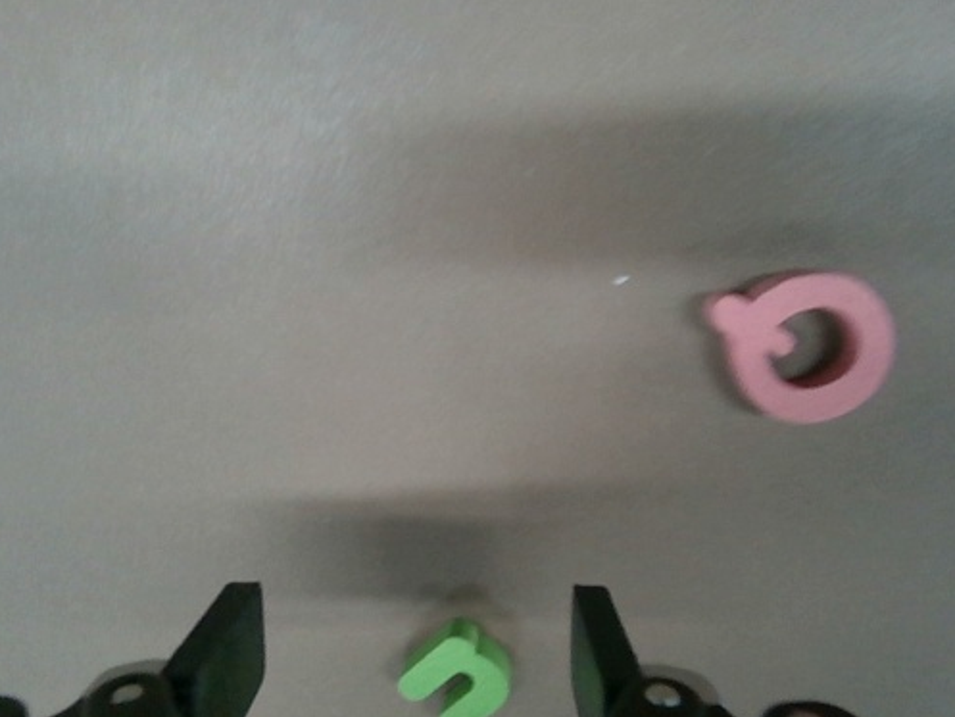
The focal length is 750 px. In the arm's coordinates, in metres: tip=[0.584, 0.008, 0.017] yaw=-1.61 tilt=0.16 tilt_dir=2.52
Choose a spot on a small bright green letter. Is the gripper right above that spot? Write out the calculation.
Small bright green letter: pixel (456, 667)
Spot straight below the gripper: (429, 586)
Offset right in the image ≈ 0.007 m
Offset up in the image ≈ -0.019 m
Image right, in the arm's axes = (cos(yaw), sin(yaw)) = (cos(-1.61), sin(-1.61)) = (-0.039, -0.999)
Image up, in the arm's axes = (-sin(yaw), cos(yaw)) = (0.999, -0.039)
Move = offset right × image right + offset up × image up = 0.007 × (-0.039, -0.999) + (-0.019) × (0.999, -0.039) = (-0.019, -0.006) m
New position = tip + move = (0.584, 0.008) + (-0.019, -0.006) = (0.565, 0.002) m
Length of the move = √((-0.019)² + (-0.006)²) = 0.01992 m
Lined up (within 0.02 m)? 0.01992 < 0.02, so yes
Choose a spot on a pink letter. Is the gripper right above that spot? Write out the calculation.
Pink letter: pixel (806, 345)
Spot straight below the gripper: (429, 586)
Offset right in the image ≈ 0.086 m
Offset up in the image ≈ 0.062 m
Image right, in the arm's axes = (cos(yaw), sin(yaw)) = (cos(-1.61), sin(-1.61)) = (-0.039, -0.999)
Image up, in the arm's axes = (-sin(yaw), cos(yaw)) = (0.999, -0.039)
Move = offset right × image right + offset up × image up = 0.086 × (-0.039, -0.999) + 0.062 × (0.999, -0.039) = (0.059, -0.088) m
New position = tip + move = (0.584, 0.008) + (0.059, -0.088) = (0.643, -0.080) m
Length of the move = √(0.059² + (-0.088)²) = 0.106 m
Lined up (within 0.02 m)? 0.106 ≥ 0.02, so no
